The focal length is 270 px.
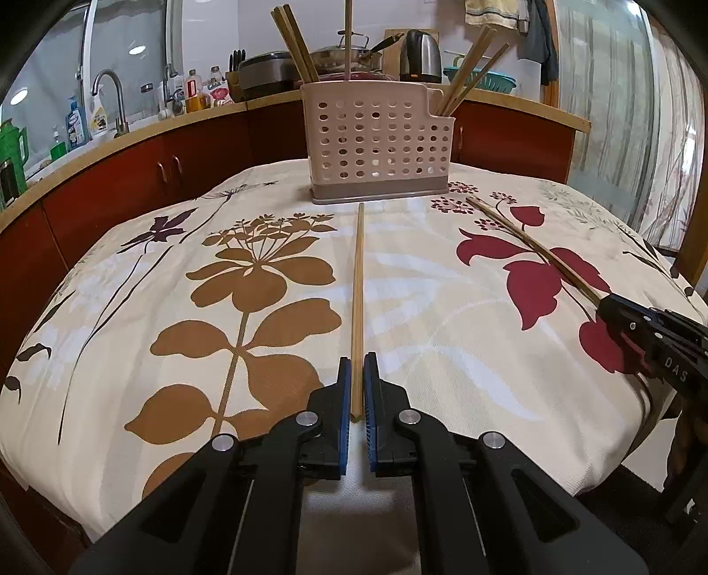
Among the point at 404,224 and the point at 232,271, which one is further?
the point at 404,224

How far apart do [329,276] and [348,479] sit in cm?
13.8

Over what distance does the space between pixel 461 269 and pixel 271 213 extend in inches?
8.60

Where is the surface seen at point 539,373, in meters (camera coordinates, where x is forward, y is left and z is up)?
(0.123, -0.104, -0.043)

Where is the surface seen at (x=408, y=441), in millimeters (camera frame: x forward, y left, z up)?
(70, -15, -42)

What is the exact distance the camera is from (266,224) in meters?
0.266

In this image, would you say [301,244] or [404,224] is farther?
[404,224]

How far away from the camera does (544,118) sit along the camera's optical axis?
467 millimetres

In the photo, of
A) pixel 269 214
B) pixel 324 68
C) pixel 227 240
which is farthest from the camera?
pixel 324 68

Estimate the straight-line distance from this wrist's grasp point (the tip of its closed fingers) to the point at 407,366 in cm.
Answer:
2.8

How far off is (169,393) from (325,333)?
0.100 m

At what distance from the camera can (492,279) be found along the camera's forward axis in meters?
0.186

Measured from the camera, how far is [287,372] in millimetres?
135

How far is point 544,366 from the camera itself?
4.95 inches

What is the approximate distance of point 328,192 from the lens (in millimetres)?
299

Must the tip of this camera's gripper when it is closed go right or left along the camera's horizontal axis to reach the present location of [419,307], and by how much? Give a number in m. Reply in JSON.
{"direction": "right", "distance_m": 0.040}

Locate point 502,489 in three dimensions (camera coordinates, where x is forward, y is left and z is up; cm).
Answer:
(4.4, -3.4, -4.5)

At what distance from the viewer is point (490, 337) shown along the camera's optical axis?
5.74 inches

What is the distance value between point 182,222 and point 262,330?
26.3cm

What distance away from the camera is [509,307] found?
0.164 m

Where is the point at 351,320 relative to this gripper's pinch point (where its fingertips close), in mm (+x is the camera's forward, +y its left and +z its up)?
(30, 3, 21)

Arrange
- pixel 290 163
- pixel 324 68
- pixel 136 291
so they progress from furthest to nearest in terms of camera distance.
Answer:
pixel 324 68
pixel 290 163
pixel 136 291

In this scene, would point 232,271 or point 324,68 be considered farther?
point 324,68

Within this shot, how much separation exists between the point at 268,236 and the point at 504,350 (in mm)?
223

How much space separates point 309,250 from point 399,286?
0.285ft

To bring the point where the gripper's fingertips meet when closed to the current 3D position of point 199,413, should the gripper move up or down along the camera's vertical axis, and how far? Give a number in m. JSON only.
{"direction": "down", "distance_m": 0.025}

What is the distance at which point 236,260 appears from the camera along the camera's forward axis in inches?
8.66
